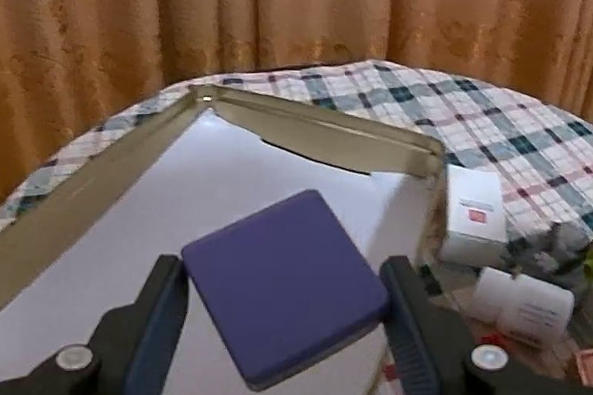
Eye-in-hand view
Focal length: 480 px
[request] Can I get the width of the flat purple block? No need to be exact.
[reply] 4 cm
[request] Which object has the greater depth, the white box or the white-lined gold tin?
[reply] The white-lined gold tin
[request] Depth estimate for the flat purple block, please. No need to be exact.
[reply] 10 cm
